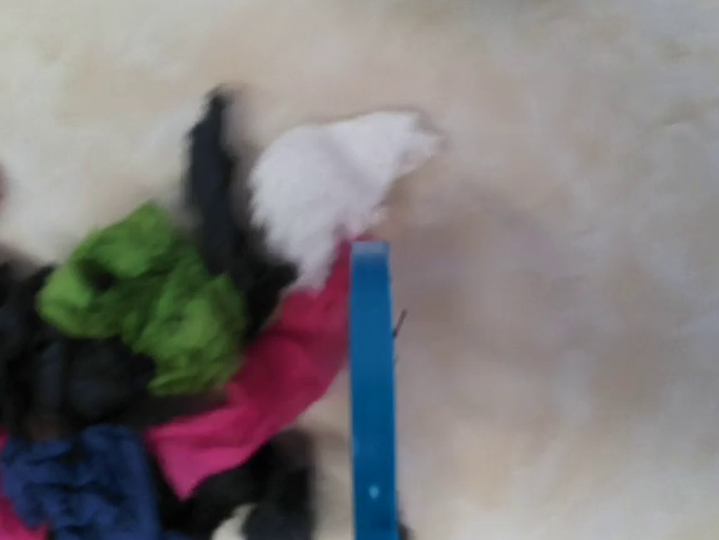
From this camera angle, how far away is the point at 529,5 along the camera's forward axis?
0.664 ft

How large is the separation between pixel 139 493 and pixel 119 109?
0.344 feet

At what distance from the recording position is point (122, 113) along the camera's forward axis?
174 mm

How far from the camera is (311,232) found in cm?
17.5

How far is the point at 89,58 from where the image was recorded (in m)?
0.172

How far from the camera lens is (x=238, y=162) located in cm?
18.1

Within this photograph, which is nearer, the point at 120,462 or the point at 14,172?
the point at 120,462

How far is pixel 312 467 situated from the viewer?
0.187 metres

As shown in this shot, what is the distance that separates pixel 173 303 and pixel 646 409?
0.541ft

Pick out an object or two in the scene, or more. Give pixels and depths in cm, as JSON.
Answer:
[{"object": "brush", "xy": [371, 399], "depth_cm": 13.9}]

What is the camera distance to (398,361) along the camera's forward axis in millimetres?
193

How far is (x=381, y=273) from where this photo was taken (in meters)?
0.139

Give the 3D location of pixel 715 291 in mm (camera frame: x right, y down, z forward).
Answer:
(134, 8, 220)

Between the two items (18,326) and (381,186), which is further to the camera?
(381,186)

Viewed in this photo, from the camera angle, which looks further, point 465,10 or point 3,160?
point 465,10

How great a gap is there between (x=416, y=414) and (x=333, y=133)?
0.088 m

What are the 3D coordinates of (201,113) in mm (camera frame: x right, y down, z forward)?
(-46, -45, 179)

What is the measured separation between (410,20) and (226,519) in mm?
158
